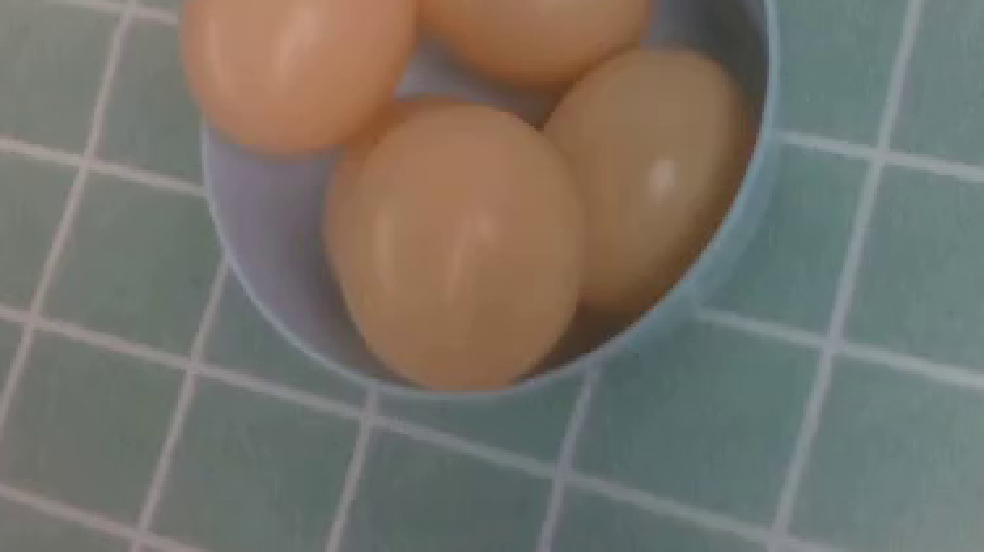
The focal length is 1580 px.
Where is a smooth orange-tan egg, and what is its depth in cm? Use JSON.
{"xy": [655, 134], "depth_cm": 29.0}
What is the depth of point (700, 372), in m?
0.32
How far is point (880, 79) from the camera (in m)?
0.32
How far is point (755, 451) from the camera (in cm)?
31.4
